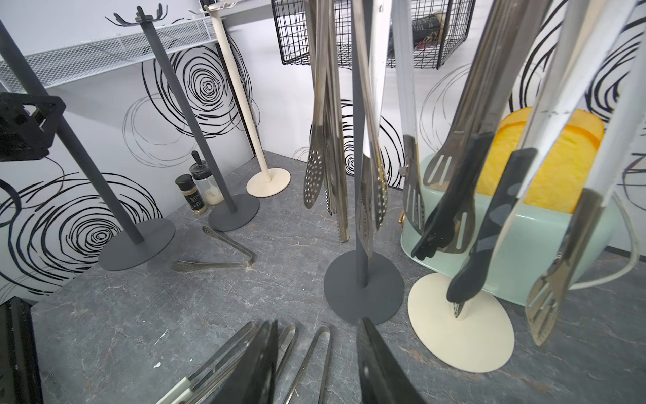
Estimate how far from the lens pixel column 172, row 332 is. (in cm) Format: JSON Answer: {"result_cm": 40}
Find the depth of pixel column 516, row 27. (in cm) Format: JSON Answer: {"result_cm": 13}
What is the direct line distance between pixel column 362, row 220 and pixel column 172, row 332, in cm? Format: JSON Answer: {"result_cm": 40}
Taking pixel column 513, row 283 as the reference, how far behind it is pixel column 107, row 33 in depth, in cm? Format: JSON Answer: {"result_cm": 21}
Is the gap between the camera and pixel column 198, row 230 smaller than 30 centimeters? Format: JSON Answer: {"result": false}
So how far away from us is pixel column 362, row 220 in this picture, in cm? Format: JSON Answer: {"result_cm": 22}
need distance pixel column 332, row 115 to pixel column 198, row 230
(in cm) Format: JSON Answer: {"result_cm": 53}
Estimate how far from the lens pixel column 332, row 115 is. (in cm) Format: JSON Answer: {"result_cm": 19}
